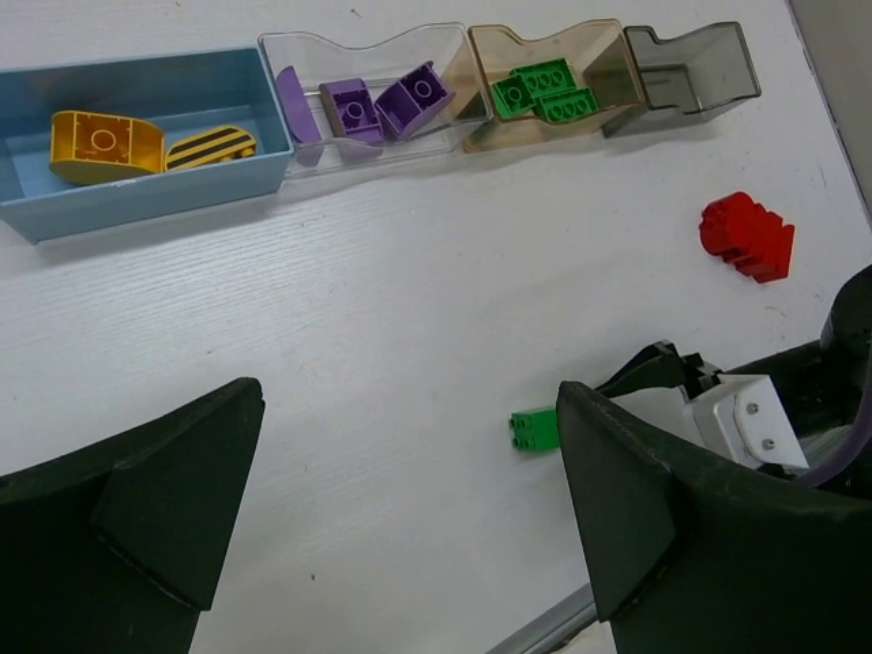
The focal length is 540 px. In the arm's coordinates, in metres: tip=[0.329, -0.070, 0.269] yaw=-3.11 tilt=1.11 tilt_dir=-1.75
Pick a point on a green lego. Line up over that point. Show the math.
Green lego: at (534, 425)
Spot straight below the gripper: (283, 415)
Gap right in the image ~ 0.193 m
Gap up in the image ~ -0.006 m
Image right, in the arm's axes = (cos(yaw), sin(yaw)) = (cos(-3.11), sin(-3.11)) = (-1.000, -0.032)
Image up, in the arm's axes = (-sin(yaw), cos(yaw)) = (0.032, -1.000)
Move = gap right * image right + gap up * image up = 0.193 * (-1.000, -0.032) + (-0.006) * (0.032, -1.000) = (-0.193, 0.000) m
Goal = tip + move = (0.329, -0.070) + (-0.193, 0.000) = (0.136, -0.070) m
Distance to move = sqrt((-0.193)**2 + 0.000**2) = 0.193 m
Lined up before the move (within 0.02 m)? 0.193 >= 0.02, so no
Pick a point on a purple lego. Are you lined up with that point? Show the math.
Purple lego: at (410, 102)
Spot straight below the gripper: (283, 415)
Gap right in the image ~ 0.076 m
Gap up in the image ~ 0.236 m
Image right, in the arm's axes = (cos(yaw), sin(yaw)) = (cos(-3.11), sin(-3.11)) = (-1.000, -0.032)
Image up, in the arm's axes = (-sin(yaw), cos(yaw)) = (0.032, -1.000)
Move = gap right * image right + gap up * image up = 0.076 * (-1.000, -0.032) + 0.236 * (0.032, -1.000) = (-0.068, -0.238) m
Goal = tip + move = (0.329, -0.070) + (-0.068, -0.238) = (0.261, -0.308) m
Distance to move = sqrt((-0.068)**2 + (-0.238)**2) = 0.248 m
Lined up (within 0.02 m)? 0.248 >= 0.02, so no
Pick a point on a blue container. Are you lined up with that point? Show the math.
Blue container: at (188, 94)
Spot straight below the gripper: (283, 415)
Gap right in the image ~ -0.079 m
Gap up in the image ~ 0.215 m
Image right, in the arm's axes = (cos(yaw), sin(yaw)) = (cos(-3.11), sin(-3.11)) = (-1.000, -0.032)
Image up, in the arm's axes = (-sin(yaw), cos(yaw)) = (0.032, -1.000)
Move = gap right * image right + gap up * image up = -0.079 * (-1.000, -0.032) + 0.215 * (0.032, -1.000) = (0.086, -0.212) m
Goal = tip + move = (0.329, -0.070) + (0.086, -0.212) = (0.415, -0.282) m
Distance to move = sqrt(0.086**2 + (-0.212)**2) = 0.229 m
Lined up (within 0.02 m)? 0.229 >= 0.02, so no
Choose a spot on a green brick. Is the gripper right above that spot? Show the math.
Green brick: at (547, 78)
Spot straight below the gripper: (283, 415)
Gap right in the image ~ 0.222 m
Gap up in the image ~ 0.315 m
Image right, in the arm's axes = (cos(yaw), sin(yaw)) = (cos(-3.11), sin(-3.11)) = (-1.000, -0.032)
Image up, in the arm's axes = (-sin(yaw), cos(yaw)) = (0.032, -1.000)
Move = gap right * image right + gap up * image up = 0.222 * (-1.000, -0.032) + 0.315 * (0.032, -1.000) = (-0.212, -0.322) m
Goal = tip + move = (0.329, -0.070) + (-0.212, -0.322) = (0.117, -0.392) m
Distance to move = sqrt((-0.212)**2 + (-0.322)**2) = 0.386 m
Lined up (within 0.02 m)? 0.386 >= 0.02, so no
